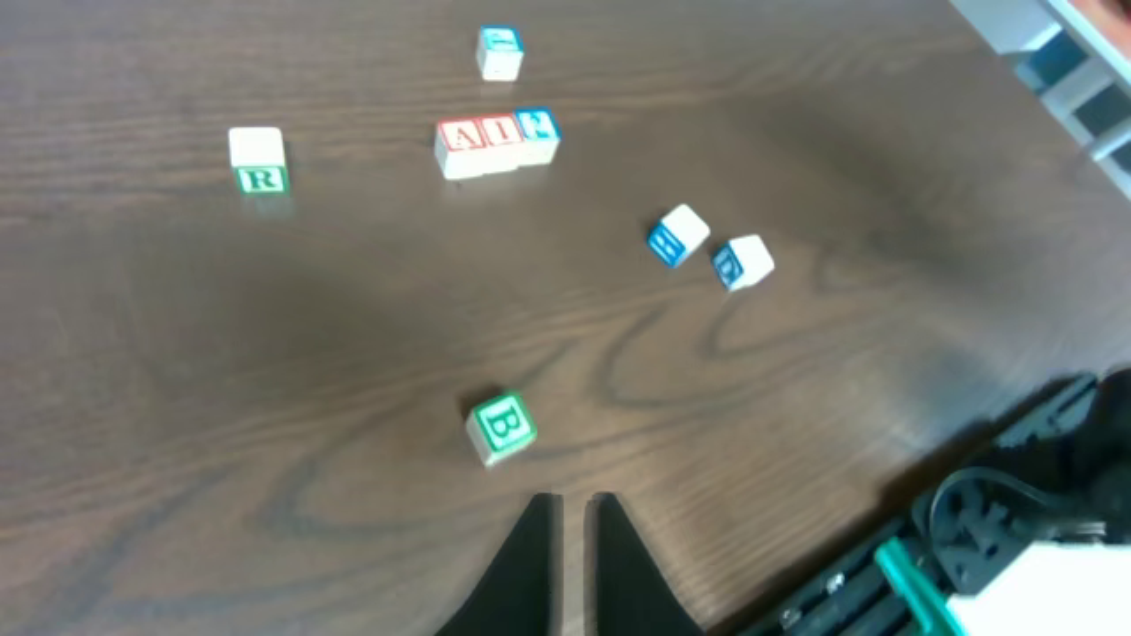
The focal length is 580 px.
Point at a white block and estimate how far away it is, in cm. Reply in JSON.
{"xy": [500, 43], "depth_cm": 47.0}
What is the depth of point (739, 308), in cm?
46.1
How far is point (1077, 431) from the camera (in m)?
0.356
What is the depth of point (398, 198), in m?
0.413
